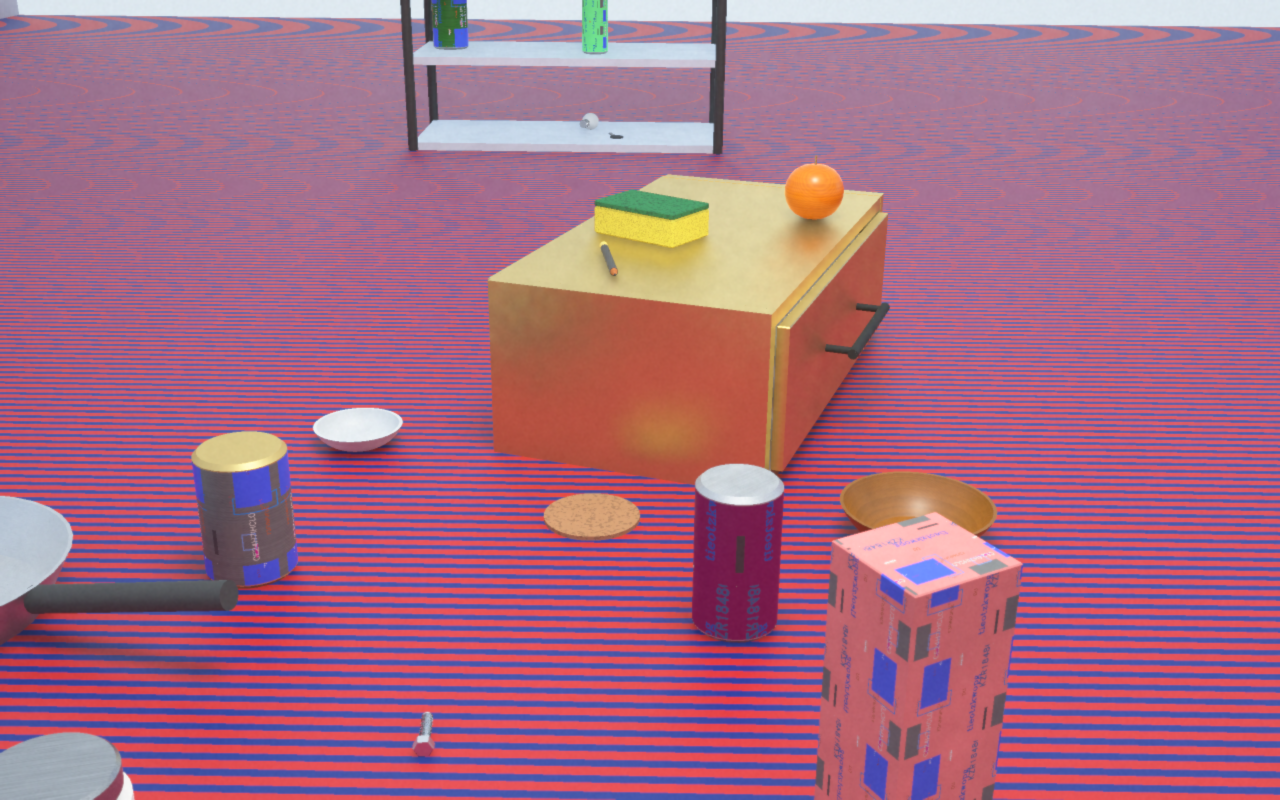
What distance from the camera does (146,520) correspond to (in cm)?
118.4

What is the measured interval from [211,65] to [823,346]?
10.067 feet

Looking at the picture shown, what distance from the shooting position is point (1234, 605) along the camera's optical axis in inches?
41.76

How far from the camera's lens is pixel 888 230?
216.2 centimetres

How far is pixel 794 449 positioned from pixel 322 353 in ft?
2.04

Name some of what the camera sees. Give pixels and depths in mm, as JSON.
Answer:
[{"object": "bolt", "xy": [424, 736], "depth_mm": 872}, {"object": "can", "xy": [737, 552], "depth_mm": 971}]

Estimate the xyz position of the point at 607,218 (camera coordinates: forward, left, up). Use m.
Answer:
(1.415, 0.035, 0.193)

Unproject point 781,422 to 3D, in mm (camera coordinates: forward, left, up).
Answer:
(1232, -131, -21)

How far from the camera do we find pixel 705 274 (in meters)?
1.29

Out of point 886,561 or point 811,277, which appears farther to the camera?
point 811,277

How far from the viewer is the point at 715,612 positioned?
995 millimetres

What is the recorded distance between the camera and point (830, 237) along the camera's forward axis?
1.42m

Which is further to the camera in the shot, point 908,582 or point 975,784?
point 975,784

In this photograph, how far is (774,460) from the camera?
124.8 cm

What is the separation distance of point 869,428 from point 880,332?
0.32m

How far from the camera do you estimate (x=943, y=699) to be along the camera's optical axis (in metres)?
0.72

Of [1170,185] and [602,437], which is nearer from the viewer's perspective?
[602,437]

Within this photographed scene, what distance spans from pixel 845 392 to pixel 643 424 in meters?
0.33
